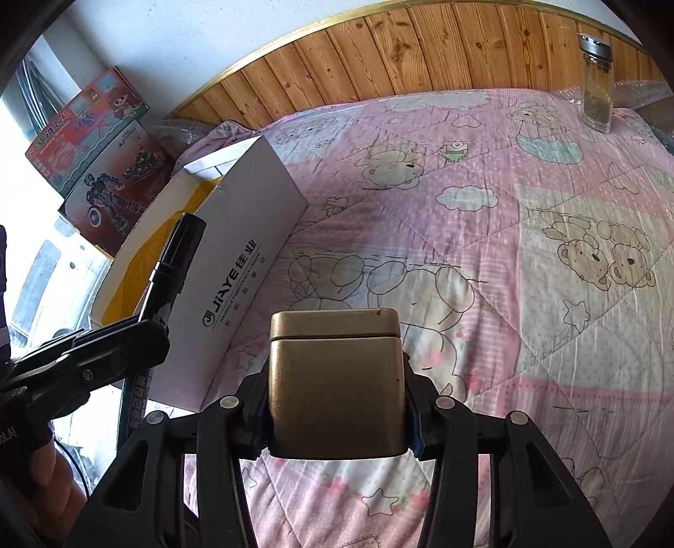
### Estimate the camera's range to the surface at (407, 304). Use a full sentence.
The camera depth at the surface at (407, 304) is 0.217 meters.

### The gold tin at (335, 379) or the surface at (351, 251), farther from camera? Use a full sentence.
From the camera's viewpoint, the farther of the gold tin at (335, 379) and the surface at (351, 251) is the surface at (351, 251).

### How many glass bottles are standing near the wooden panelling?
One

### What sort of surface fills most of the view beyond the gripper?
A bed with a pink patterned quilt

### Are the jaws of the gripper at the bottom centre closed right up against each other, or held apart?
Held apart

